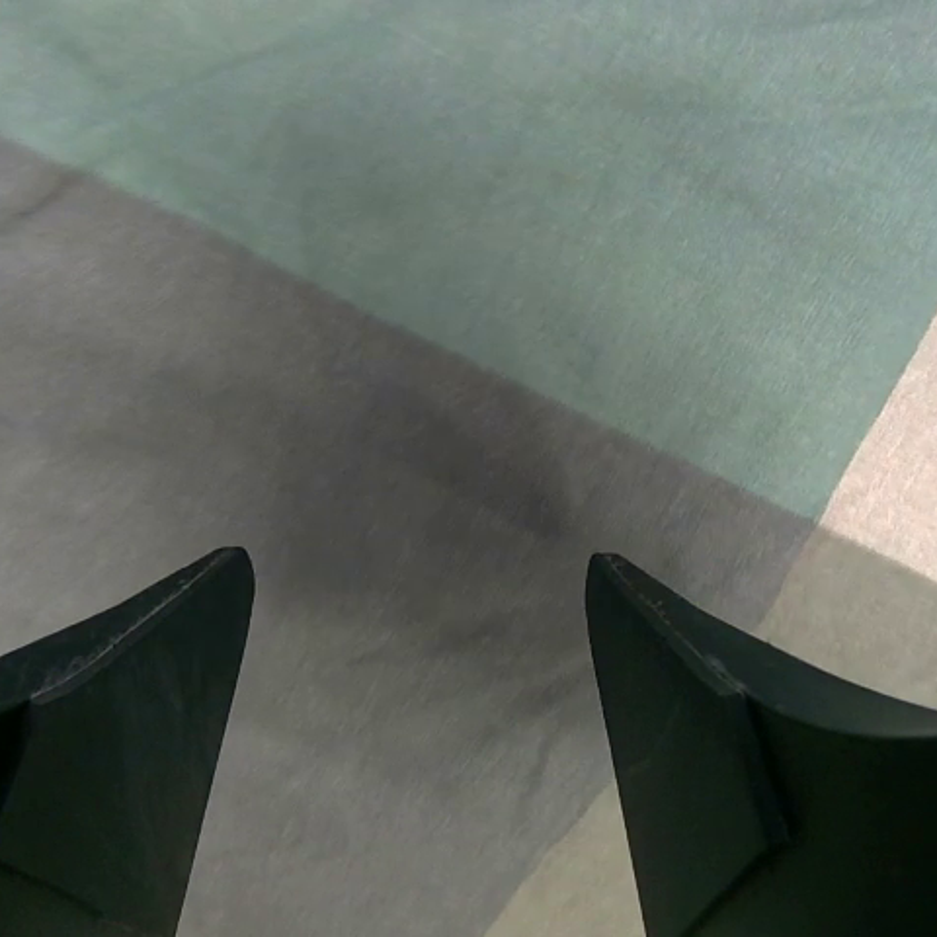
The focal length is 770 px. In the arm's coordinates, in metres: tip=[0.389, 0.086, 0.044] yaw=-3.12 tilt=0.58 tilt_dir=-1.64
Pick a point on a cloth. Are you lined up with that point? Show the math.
Cloth: pixel (416, 291)
Where the gripper would land: (417, 535)
Offset right in the picture ≈ 0.000 m
Offset up in the picture ≈ 0.051 m
Picture right, in the arm's axes = (cos(yaw), sin(yaw)) = (cos(-3.12), sin(-3.12)) = (-1.000, -0.022)
Picture up, in the arm's axes = (-sin(yaw), cos(yaw)) = (0.022, -1.000)
Move = offset right · picture right + offset up · picture up = 0.000 · (-1.000, -0.022) + 0.051 · (0.022, -1.000) = (0.001, -0.051) m
New position = tip + move = (0.389, 0.086) + (0.001, -0.051) = (0.390, 0.035) m
Distance to move = √(0.001² + (-0.051)²) = 0.051 m
Lined up (within 0.02 m)? 0.051 ≥ 0.02, so no
